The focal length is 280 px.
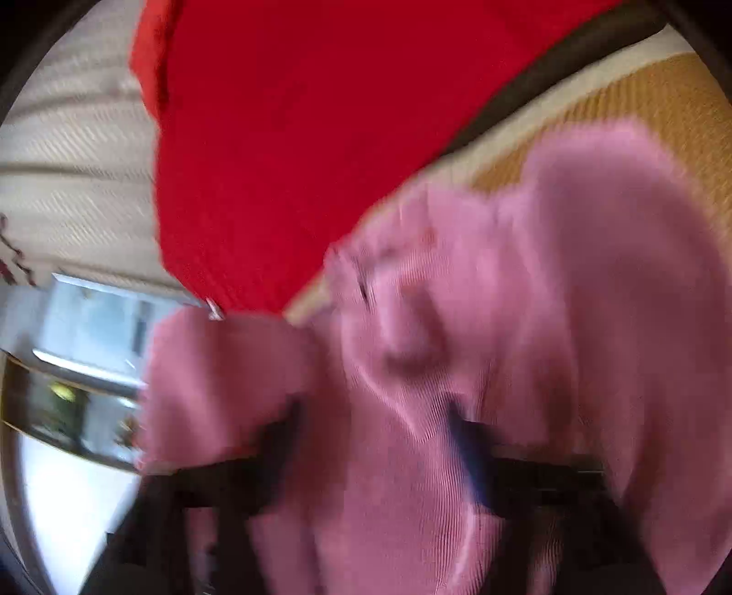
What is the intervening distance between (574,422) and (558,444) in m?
0.010

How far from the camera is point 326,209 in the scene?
1.149 feet

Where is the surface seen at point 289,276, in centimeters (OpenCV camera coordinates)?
(-14.4, -7.8, 48.0)

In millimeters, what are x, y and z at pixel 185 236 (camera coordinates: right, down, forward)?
(-482, -216, 592)

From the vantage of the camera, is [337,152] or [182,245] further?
[182,245]

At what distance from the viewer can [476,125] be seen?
185 mm

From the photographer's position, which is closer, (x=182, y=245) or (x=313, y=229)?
(x=313, y=229)

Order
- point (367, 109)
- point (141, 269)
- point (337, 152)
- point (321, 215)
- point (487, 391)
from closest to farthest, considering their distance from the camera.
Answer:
point (487, 391) < point (367, 109) < point (337, 152) < point (321, 215) < point (141, 269)

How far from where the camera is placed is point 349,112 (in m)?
0.238

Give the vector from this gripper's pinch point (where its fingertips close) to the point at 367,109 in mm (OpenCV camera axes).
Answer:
(-5, -250, 97)

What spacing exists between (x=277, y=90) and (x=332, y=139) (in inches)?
4.28

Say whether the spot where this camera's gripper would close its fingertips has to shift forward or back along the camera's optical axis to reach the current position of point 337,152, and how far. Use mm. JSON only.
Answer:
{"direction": "forward", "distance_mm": 153}

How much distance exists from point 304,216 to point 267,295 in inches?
9.68

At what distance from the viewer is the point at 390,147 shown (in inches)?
9.78

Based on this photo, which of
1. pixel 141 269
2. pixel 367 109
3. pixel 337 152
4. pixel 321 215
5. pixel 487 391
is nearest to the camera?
pixel 487 391

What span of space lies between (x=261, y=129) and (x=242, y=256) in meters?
0.277

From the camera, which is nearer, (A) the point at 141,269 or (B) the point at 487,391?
(B) the point at 487,391

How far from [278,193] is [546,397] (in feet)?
1.343

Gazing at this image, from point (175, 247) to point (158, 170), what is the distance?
0.264m

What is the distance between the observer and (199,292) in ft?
2.560

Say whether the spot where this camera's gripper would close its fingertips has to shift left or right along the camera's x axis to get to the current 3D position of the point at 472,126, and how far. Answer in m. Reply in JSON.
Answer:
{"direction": "right", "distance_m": 0.086}

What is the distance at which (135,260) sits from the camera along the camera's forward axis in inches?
36.95

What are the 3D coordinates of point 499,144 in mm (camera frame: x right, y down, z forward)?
(86, -118, 148)

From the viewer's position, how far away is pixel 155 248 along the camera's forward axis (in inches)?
36.06

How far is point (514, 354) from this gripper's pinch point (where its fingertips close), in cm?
6.6

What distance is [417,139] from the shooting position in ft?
0.748

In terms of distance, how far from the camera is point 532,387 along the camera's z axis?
0.302ft
